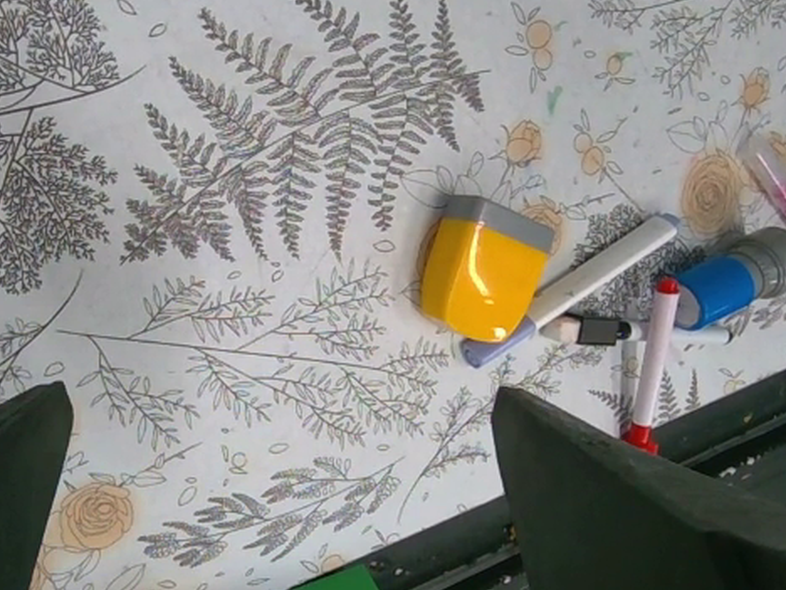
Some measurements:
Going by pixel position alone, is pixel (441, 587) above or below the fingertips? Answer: below
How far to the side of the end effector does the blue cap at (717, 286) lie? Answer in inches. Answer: 7.8 in right
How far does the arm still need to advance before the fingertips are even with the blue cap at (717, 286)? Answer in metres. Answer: 0.138 m
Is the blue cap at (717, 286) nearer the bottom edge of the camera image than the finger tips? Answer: no
